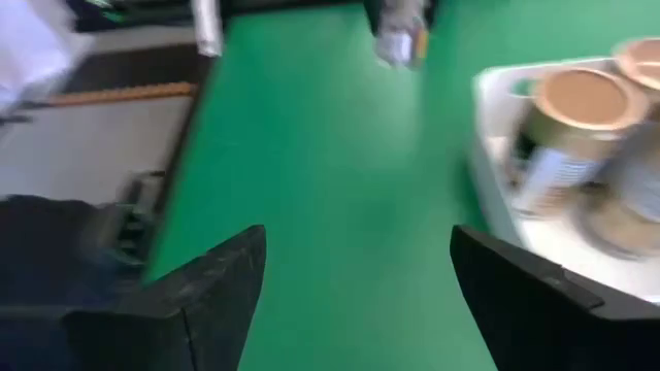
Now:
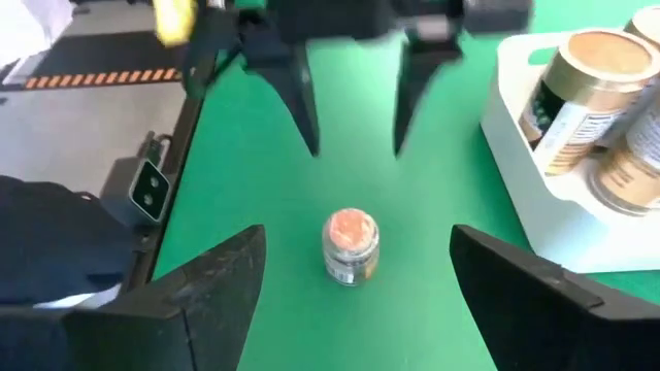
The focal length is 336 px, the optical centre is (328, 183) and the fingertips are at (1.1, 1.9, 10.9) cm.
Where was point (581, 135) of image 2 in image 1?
[563, 179]
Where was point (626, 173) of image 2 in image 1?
[616, 218]
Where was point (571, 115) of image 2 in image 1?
[549, 161]
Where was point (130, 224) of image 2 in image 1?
[109, 268]
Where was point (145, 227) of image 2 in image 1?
[127, 269]
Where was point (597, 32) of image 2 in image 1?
[575, 71]
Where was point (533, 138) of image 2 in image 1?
[513, 179]
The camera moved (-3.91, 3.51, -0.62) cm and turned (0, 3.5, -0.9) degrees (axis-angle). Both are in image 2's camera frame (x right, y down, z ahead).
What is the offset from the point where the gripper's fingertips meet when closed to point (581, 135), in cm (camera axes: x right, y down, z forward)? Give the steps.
Same point in image 1: (563, 179)
Lens distortion: small
Without the rotation = (563, 179) rotated by (0, -3.5, 0.9) degrees = (534, 183)
Shift in y = 183 − 135 = 48 px
Pixels from centre = 183 − 183 = 0 px
Depth = (focal length × move down − pixels from centre × move ahead) / shift = (336 × 3.51 − 0 × (-0.62)) / 48 = (1179.36 − 0) / 48 = 1179.36 / 48 = 24.6 cm
Right of the camera ≈ 18.7 cm
Down from the camera ≈ -3.6 cm
Offset = (right, down, depth) − fingertips = (18.7, -3.6, 24.6) − (1.1, 1.9, 10.9) = (17.6, -5.5, 13.7) cm
Would the fingertips close on that exact spot? no
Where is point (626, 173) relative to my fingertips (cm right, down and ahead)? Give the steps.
Same point in image 1: (616, 218)
Lens distortion: small
Without the rotation = (616, 218) rotated by (0, -3.5, 0.9) degrees = (582, 220)
Shift in y = 220 − 173 = 47 px
Pixels from centre = 220 − 183 = 37 px
Depth = (focal length × move down − pixels from centre × move ahead) / shift = (336 × 3.51 − 37 × (-0.62)) / 47 = (1179.36 − (-22.94)) / 47 = 1202.3 / 47 = 25.6 cm
Right of the camera ≈ 23.0 cm
Down from the camera ≈ -0.8 cm
Offset = (right, down, depth) − fingertips = (23.0, -0.8, 25.6) − (1.1, 1.9, 10.9) = (21.9, -2.7, 14.7) cm
Would the fingertips close on that exact spot? no
